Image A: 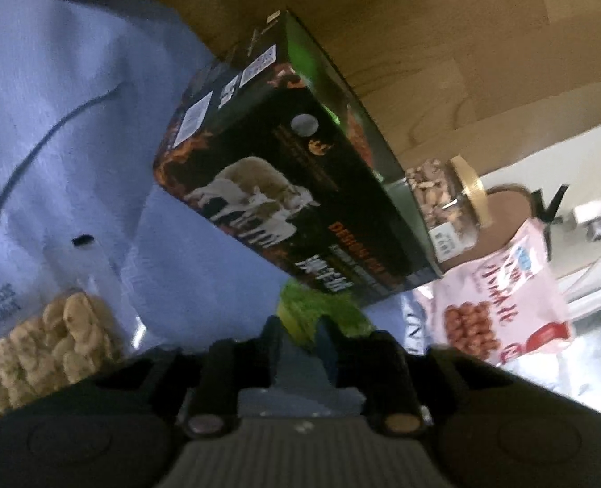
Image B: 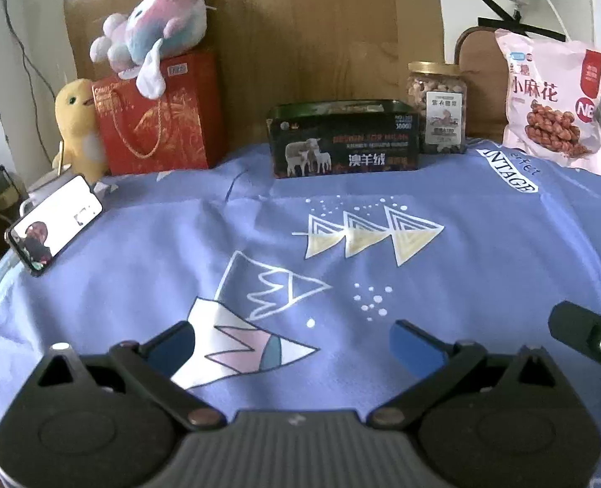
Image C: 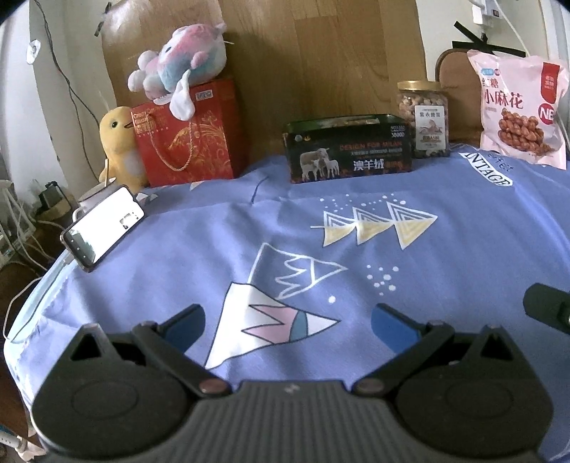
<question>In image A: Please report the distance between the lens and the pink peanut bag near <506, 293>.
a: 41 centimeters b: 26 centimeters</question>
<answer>a</answer>
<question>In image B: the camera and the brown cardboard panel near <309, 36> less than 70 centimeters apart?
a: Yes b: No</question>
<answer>a</answer>
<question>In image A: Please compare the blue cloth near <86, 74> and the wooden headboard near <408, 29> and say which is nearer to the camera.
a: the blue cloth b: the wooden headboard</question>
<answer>a</answer>
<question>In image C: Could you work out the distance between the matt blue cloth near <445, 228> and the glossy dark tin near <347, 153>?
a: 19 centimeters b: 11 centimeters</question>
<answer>a</answer>
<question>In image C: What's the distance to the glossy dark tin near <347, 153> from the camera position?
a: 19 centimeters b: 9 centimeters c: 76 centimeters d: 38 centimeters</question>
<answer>d</answer>
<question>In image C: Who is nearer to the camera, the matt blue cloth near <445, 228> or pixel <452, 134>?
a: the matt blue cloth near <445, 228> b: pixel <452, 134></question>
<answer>a</answer>
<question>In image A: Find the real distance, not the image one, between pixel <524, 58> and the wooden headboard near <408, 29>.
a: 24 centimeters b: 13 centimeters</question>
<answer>b</answer>
